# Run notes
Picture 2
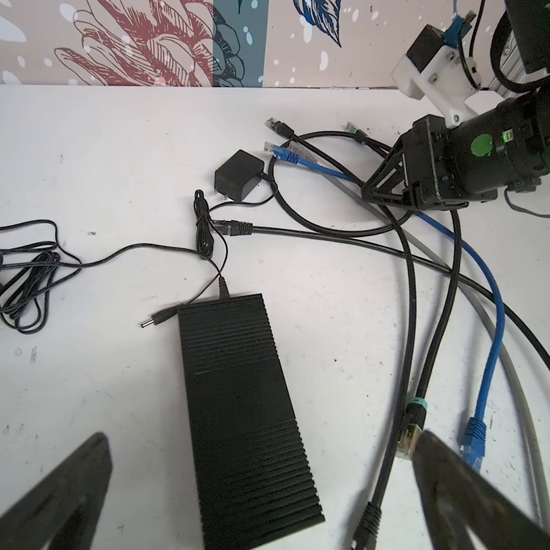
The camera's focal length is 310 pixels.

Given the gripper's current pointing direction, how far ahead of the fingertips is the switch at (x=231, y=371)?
Approximately 0.095 meters.

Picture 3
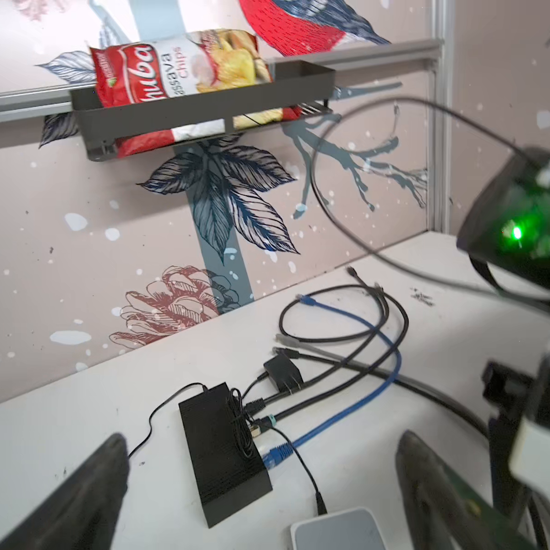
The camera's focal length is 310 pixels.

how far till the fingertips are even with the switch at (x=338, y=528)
It's 0.072 meters.

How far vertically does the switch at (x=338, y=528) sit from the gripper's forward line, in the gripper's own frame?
0.197 meters down in the wrist view.

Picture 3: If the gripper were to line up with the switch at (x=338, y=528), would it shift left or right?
Should be right.

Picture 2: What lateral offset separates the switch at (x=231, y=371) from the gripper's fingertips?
Looks like 0.017 meters to the left.

